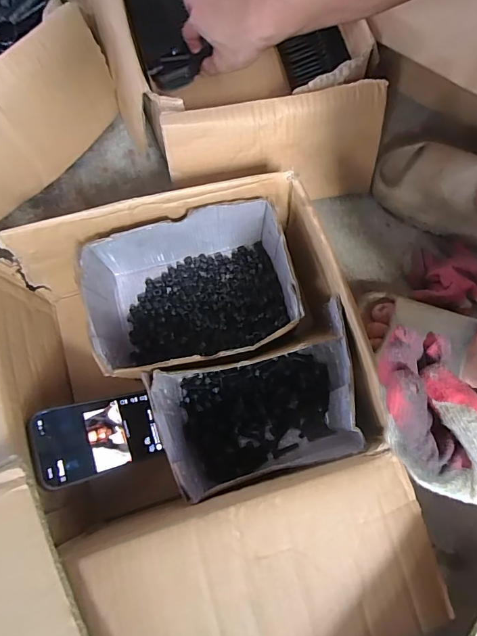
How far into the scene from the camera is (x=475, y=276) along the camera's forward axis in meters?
0.463

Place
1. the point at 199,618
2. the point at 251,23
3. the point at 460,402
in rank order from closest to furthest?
the point at 460,402 < the point at 199,618 < the point at 251,23

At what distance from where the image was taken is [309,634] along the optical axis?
0.306 meters

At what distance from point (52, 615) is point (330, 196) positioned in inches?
20.46

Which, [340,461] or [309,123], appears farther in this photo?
[309,123]

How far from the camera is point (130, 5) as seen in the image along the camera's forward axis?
22.86 inches

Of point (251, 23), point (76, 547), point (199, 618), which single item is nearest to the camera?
point (199, 618)

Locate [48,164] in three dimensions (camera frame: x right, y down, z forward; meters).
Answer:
(-0.252, -0.206, 0.554)

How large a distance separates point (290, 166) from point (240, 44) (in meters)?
0.143

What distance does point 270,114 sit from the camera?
444 millimetres

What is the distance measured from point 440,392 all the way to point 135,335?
352mm

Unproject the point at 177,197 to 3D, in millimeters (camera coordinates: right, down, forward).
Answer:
(-61, -123, 416)

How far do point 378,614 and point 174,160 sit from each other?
0.475m

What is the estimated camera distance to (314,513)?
0.322m

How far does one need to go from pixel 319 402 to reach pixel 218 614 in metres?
0.230

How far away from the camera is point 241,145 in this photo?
460mm

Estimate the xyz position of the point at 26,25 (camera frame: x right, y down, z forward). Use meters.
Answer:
(-0.257, -0.357, 0.508)

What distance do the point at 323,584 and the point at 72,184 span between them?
1.835ft

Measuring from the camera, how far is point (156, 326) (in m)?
0.479

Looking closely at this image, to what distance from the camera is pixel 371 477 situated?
0.325m

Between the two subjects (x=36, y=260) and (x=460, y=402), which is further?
(x=36, y=260)

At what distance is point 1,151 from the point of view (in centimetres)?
50.9
